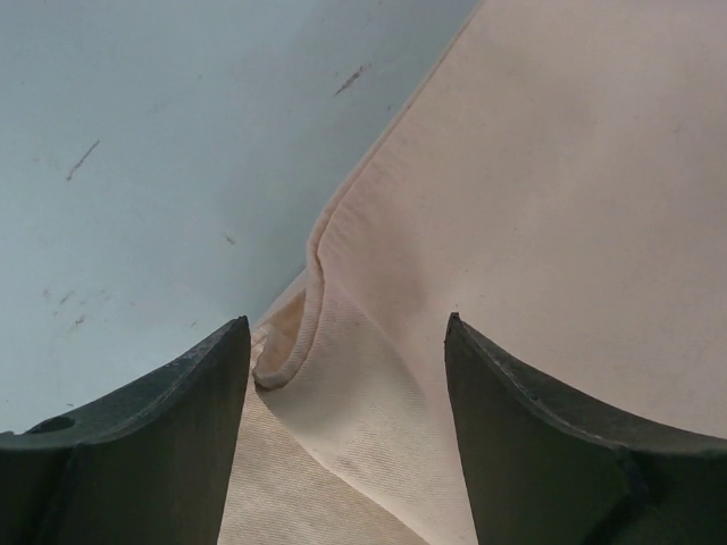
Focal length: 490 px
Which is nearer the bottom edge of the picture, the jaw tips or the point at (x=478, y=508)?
The point at (x=478, y=508)
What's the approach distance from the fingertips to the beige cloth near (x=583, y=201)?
10.0 centimetres
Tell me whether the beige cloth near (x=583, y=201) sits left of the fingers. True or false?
False
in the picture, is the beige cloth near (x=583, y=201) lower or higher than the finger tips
Higher
